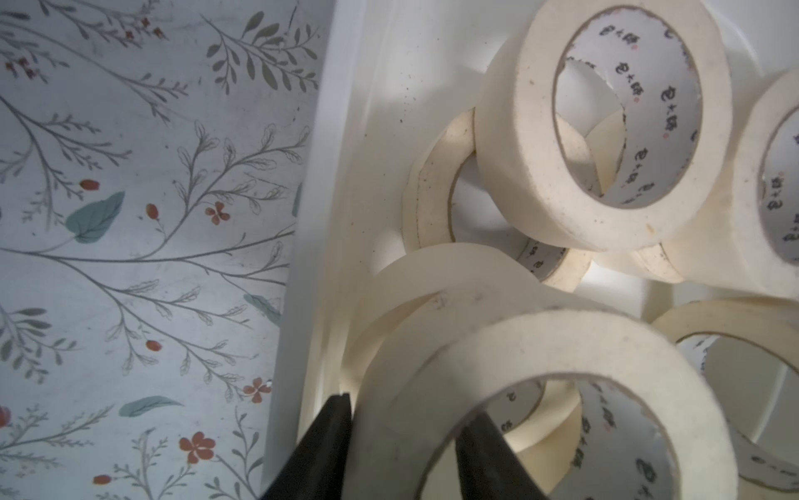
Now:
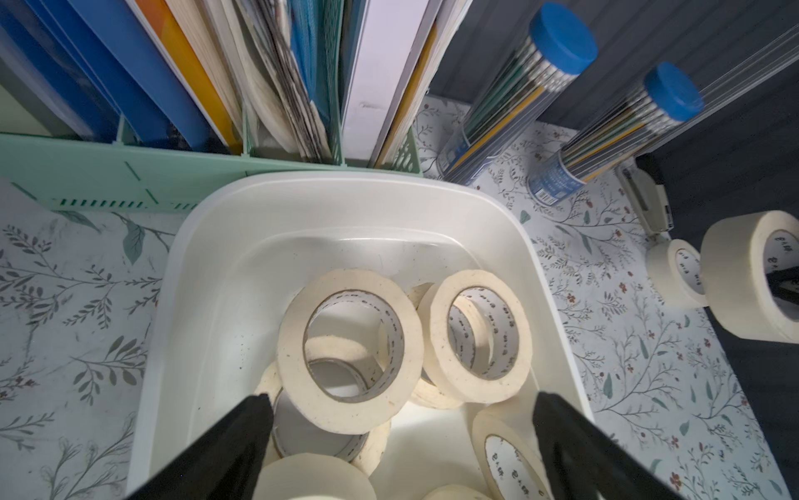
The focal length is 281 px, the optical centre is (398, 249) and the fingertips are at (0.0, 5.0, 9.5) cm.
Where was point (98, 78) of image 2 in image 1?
out of view
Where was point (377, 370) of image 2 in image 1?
[595, 187]
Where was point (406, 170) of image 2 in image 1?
out of view
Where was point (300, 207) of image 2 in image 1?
out of view
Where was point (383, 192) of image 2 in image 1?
out of view
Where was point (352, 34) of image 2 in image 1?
out of view
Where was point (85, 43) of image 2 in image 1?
out of view
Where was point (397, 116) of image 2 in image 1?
out of view
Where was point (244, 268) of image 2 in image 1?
out of view
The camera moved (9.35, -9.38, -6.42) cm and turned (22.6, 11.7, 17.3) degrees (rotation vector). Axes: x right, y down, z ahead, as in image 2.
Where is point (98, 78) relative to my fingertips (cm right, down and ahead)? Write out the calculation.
Match in image 1: out of view, so can't triangulate
Estimated depth ~ 17.4 cm
Right of the camera ~ -18.7 cm
Down from the camera ~ -10.0 cm
From the fingertips = (right, down, depth) - fingertips = (-18.7, -10.0, 17.4) - (0.0, 5.0, 9.5) = (-18.7, -15.0, 7.9) cm
Between the fingers? no
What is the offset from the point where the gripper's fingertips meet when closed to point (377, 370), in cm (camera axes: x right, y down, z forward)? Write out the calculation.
Match in image 1: (595, 187)
Lens distortion: small
With the camera's turn undone = (595, 187) rotated by (-22.6, -11.7, -17.3) degrees = (507, 258)
Parallax in x = 507 - 377 = 130 px
Pixels from centre = 507 - 398 = 109 px
Depth = (focal length * move right - pixels from centre * move ahead) / parallax = (281 * 9.35 - 109 * (-6.42)) / 130 = (2627.35 - (-699.78)) / 130 = 3327.13 / 130 = 25.6 cm
Right of the camera ~ -2.0 cm
Down from the camera ~ 10.3 cm
From the fingertips = (right, down, depth) - fingertips = (-2.0, 10.3, 25.6) - (0.0, 5.0, 9.5) = (-2.0, 5.3, 16.1) cm
Between the fingers? no
